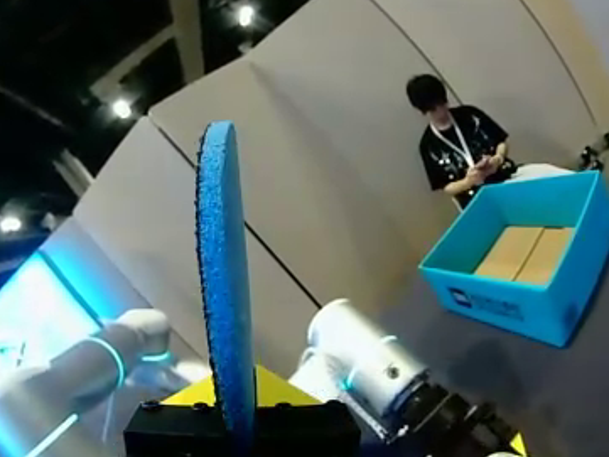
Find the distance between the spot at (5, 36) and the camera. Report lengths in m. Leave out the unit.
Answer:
2.49
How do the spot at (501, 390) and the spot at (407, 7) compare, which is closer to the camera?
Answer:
spot at (501, 390)
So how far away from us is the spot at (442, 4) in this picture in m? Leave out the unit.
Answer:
1.69
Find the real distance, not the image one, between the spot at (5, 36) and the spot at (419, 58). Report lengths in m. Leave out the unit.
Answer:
4.19
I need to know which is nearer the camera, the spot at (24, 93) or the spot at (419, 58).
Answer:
spot at (419, 58)
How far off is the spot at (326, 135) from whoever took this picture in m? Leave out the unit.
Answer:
1.97
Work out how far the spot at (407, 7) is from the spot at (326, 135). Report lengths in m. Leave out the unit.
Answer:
0.95
